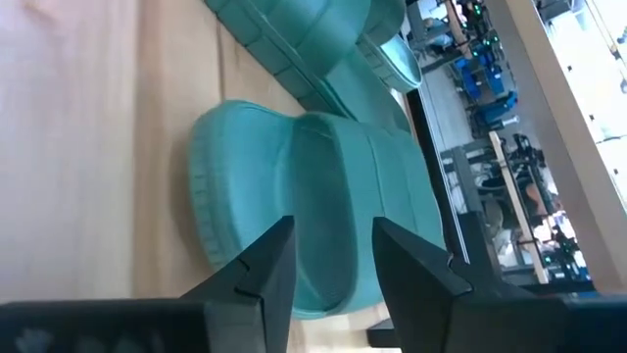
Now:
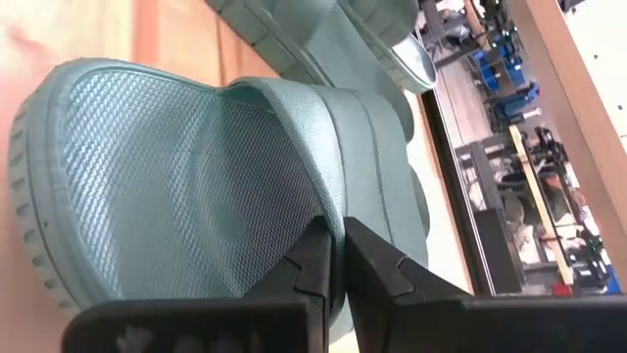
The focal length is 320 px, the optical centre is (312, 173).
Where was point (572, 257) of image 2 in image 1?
[547, 259]
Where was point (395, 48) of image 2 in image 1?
[382, 47]
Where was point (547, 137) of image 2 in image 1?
[524, 144]
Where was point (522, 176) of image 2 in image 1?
[501, 182]
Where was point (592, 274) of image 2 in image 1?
[565, 276]
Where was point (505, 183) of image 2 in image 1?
[485, 188]
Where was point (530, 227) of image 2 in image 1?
[508, 231]
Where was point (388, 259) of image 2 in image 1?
on the gripper
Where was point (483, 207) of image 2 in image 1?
[464, 210]
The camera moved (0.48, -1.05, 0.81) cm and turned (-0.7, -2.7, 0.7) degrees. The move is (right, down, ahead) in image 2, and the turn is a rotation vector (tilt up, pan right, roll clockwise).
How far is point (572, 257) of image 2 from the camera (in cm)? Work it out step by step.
Same point in image 1: (547, 259)
Lens distortion: small
Corrected for the turn = (547, 259) rotated by (0.7, 2.7, -0.7) degrees = (571, 255)
Parallax in y = 255 − 257 = -2 px, too small to triangulate
Depth ≈ 251.4 cm
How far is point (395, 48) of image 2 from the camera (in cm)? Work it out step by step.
Same point in image 1: (382, 47)
Lens distortion: small
Corrected for the turn = (382, 47) rotated by (0.7, 2.7, -0.7) degrees = (397, 40)
Parallax in y = 40 − 48 = -8 px, too small to triangulate
Depth ≈ 34.2 cm
